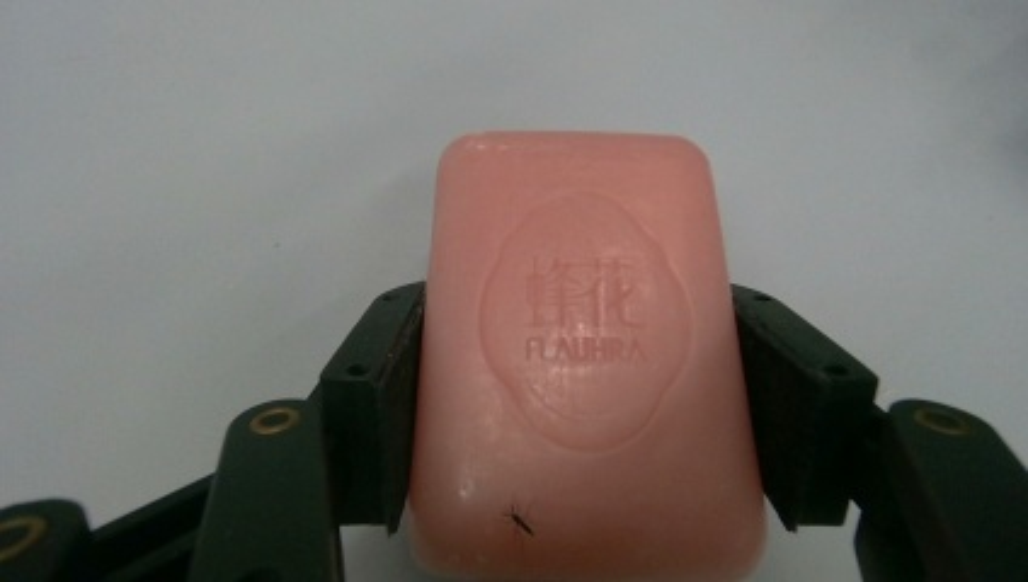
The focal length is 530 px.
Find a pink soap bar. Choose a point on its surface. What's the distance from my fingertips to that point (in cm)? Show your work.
Where the fingertips would meet: pixel (559, 326), depth ≈ 11.4 cm
Pink soap bar: pixel (587, 478), depth ≈ 7.3 cm
Forward = object depth − fingertip depth = 7.3 − 11.4 = -4.1 cm
Right of the fingertips ≈ 0.1 cm
Down from the fingertips ≈ 1.9 cm
Distance = √(forward² + right² + down²) = √((-4.1)² + 0.1² + 1.9²) = 4.5 cm
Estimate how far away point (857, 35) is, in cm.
15.3
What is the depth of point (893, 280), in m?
0.124
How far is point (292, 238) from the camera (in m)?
0.124
